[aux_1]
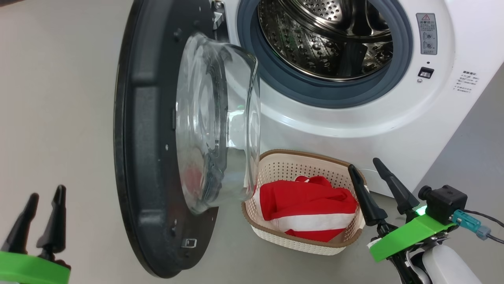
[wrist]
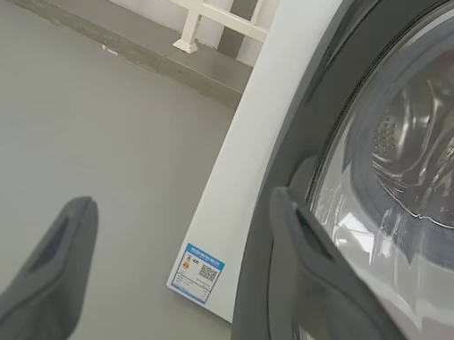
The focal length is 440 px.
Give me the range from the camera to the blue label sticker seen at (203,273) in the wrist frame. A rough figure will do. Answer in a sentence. Relative to the camera, the blue label sticker seen at (203,273) in the wrist frame sits at a depth of 634 millimeters.
